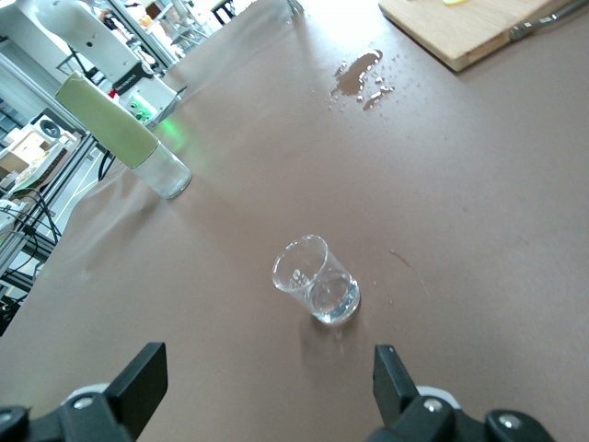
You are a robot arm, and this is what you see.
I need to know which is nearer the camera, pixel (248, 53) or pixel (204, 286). pixel (204, 286)
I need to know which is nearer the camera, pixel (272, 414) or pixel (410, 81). pixel (272, 414)
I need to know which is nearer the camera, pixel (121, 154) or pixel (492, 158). pixel (492, 158)
